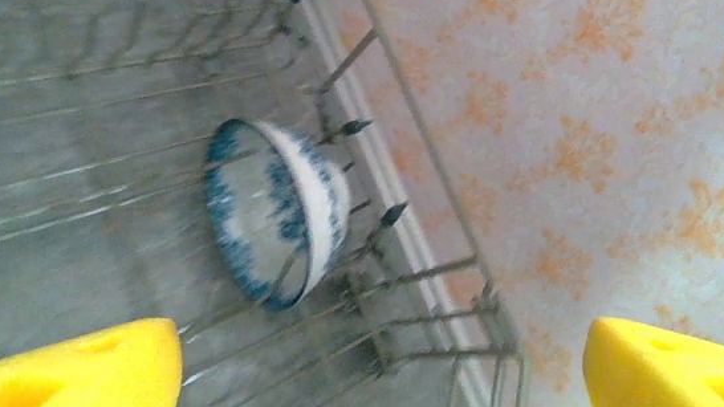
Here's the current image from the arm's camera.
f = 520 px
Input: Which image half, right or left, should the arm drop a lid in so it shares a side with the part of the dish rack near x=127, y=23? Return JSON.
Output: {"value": "left"}
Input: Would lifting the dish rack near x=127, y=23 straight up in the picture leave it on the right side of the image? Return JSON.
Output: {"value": "no"}
